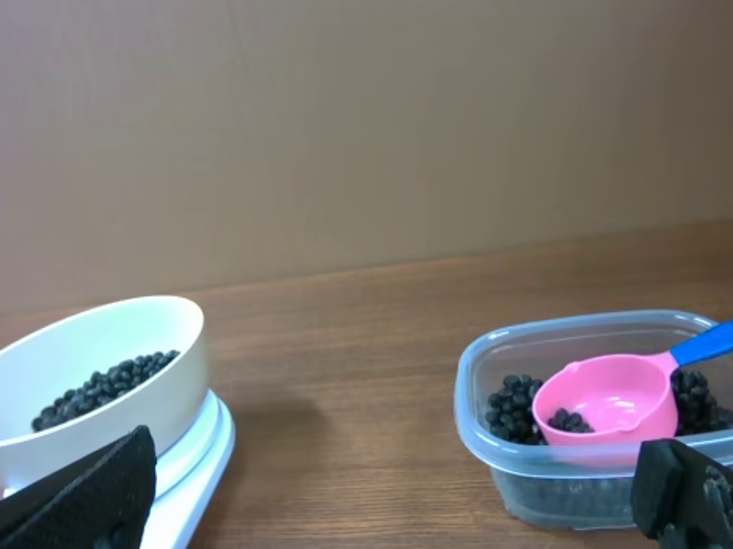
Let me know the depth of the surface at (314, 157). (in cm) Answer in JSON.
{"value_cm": 60.2}
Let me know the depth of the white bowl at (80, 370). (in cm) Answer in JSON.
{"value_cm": 42.2}
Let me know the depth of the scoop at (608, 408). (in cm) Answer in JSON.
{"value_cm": 27.2}
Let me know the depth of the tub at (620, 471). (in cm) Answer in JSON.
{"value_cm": 22.5}
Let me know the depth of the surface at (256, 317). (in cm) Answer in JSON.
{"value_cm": 58.7}
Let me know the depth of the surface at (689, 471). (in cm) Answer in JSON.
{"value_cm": 7.9}
